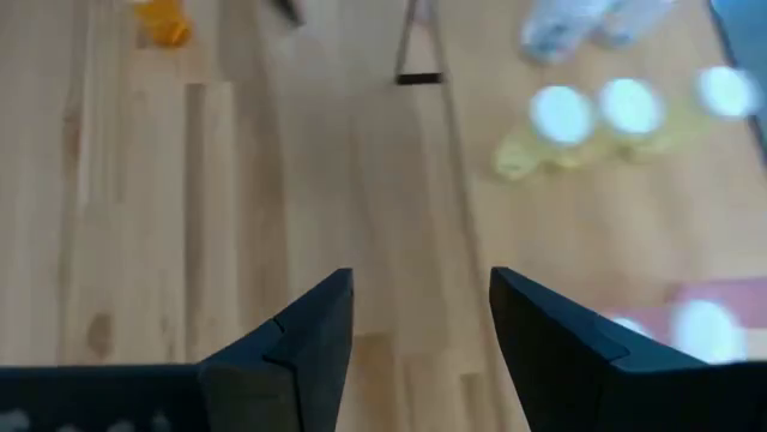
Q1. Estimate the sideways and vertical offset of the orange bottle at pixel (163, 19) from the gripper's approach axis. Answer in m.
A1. left 0.215 and up 0.100

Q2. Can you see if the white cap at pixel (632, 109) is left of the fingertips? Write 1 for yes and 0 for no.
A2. 0

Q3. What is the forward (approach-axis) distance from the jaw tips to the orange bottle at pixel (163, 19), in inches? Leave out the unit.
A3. 11.3

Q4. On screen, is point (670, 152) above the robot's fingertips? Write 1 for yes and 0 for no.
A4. 1

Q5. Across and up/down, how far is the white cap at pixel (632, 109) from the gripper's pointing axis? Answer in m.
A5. right 0.097 and up 0.040

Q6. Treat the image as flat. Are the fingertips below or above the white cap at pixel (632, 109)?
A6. below

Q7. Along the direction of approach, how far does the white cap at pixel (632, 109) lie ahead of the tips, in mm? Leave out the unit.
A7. 83

